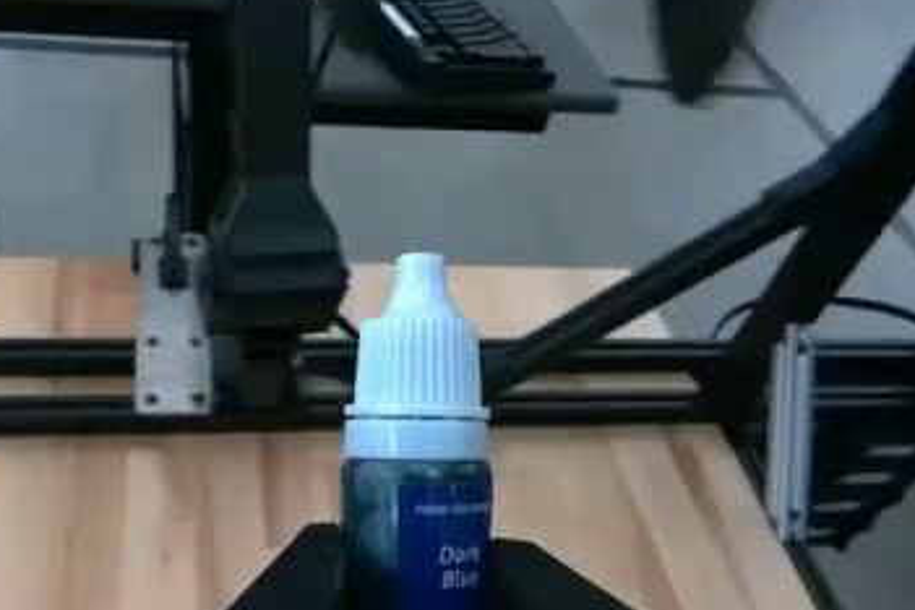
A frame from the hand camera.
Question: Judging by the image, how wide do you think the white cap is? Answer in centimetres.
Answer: 1.4 centimeters

